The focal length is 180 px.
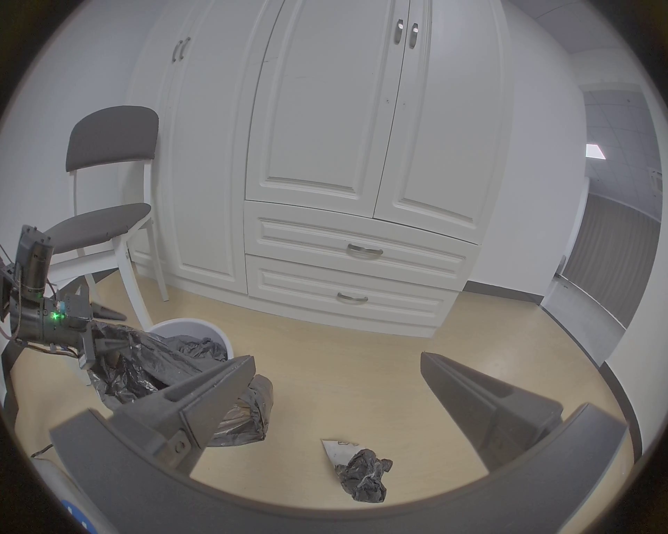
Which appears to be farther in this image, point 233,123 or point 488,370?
point 488,370

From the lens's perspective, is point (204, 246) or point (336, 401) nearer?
point (336, 401)

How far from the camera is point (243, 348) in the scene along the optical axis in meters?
0.541

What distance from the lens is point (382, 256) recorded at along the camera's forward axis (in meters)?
0.556

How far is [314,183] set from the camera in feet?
1.588

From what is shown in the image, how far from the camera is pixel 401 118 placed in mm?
385

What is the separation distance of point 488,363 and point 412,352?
0.397 metres

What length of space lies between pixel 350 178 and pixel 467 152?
14.40 inches

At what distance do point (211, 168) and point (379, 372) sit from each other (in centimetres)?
87.3

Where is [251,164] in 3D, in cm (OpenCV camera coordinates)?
(-24.9, -30.6, 46.5)

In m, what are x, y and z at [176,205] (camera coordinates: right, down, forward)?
(-0.600, -0.234, 0.527)

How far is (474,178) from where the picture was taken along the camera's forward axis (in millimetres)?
430

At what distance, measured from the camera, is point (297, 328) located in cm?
67.6

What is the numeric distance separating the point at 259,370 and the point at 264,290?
287 mm

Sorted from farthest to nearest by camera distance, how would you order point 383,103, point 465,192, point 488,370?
point 488,370
point 465,192
point 383,103

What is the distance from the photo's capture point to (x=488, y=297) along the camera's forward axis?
1205 millimetres

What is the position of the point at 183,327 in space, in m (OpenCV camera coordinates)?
(-0.324, 0.128, 0.304)

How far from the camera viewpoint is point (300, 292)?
647 millimetres

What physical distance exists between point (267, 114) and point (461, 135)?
1.843ft

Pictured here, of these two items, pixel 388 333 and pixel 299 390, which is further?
pixel 388 333

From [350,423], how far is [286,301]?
1.509ft

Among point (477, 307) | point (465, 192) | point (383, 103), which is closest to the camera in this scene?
point (383, 103)

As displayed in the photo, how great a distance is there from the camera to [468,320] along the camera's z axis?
88.8cm
